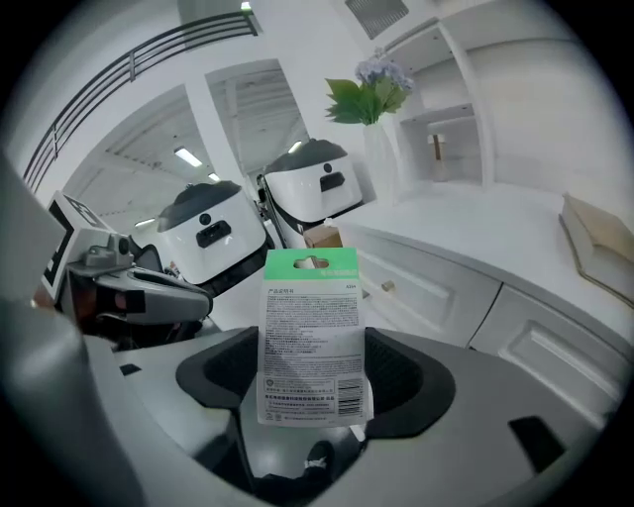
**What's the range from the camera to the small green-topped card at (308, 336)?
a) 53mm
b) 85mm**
b) 85mm

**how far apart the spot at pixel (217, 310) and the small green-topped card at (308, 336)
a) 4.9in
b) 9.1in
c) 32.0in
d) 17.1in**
c) 32.0in

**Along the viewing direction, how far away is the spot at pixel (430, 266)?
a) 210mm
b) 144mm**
a) 210mm

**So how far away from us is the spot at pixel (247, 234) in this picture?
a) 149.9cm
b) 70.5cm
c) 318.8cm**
b) 70.5cm

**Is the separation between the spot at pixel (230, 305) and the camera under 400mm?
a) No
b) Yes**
a) No

